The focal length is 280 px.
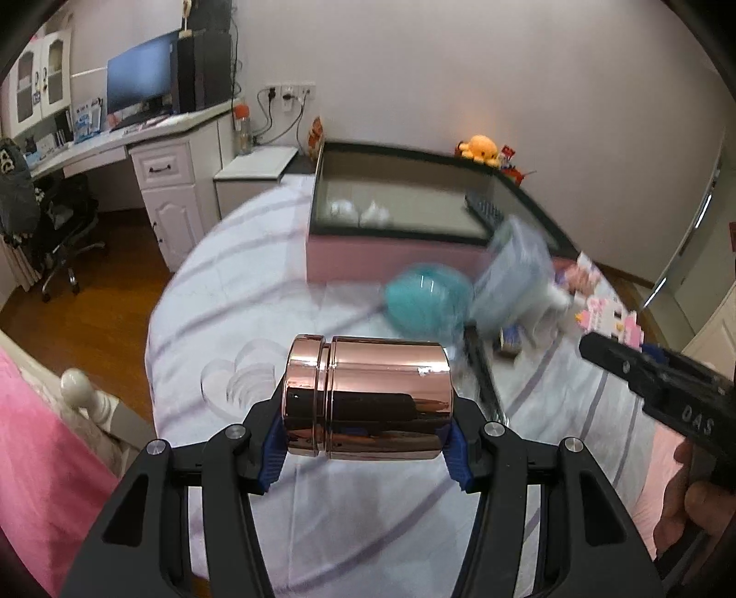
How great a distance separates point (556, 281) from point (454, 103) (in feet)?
4.142

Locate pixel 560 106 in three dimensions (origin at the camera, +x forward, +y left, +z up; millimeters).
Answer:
(943, -1058, 1038)

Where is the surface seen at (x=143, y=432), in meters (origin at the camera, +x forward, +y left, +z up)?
(0.615, 0.674, -0.402)

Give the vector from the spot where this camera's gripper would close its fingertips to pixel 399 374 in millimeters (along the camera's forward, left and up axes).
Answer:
(-42, -13, 12)

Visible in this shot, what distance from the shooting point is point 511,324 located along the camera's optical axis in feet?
0.687

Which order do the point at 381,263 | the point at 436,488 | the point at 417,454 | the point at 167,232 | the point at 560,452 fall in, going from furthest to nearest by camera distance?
the point at 167,232 → the point at 381,263 → the point at 436,488 → the point at 417,454 → the point at 560,452

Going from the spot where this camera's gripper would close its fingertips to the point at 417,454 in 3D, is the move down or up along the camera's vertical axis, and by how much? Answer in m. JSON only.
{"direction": "down", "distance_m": 0.018}

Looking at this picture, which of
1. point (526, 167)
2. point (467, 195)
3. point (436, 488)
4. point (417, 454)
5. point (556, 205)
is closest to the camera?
point (417, 454)

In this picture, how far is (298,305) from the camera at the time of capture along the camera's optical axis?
211mm

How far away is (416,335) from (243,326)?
12.6 cm

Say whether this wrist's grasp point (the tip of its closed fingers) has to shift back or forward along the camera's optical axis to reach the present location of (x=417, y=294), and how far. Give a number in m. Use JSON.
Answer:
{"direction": "forward", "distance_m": 0.057}

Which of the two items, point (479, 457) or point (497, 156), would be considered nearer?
point (479, 457)

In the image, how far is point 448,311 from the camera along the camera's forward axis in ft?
0.594

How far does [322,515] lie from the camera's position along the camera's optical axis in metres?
0.116

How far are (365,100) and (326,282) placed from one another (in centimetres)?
125.5

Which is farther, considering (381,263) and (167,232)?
(167,232)

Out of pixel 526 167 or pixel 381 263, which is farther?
pixel 526 167

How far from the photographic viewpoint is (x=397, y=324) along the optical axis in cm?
21.0

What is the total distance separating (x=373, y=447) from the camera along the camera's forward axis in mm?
85

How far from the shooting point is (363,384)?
0.282 ft

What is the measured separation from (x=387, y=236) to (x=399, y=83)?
125.6cm

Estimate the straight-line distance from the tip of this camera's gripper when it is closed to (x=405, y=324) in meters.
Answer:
0.078

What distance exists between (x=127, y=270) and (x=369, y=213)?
156.3 centimetres

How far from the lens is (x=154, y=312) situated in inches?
7.71

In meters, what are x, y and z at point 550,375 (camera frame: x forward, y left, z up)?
(0.192, -0.157, -0.060)

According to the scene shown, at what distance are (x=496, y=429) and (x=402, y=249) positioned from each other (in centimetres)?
16.2

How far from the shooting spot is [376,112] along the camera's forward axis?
1.122 meters
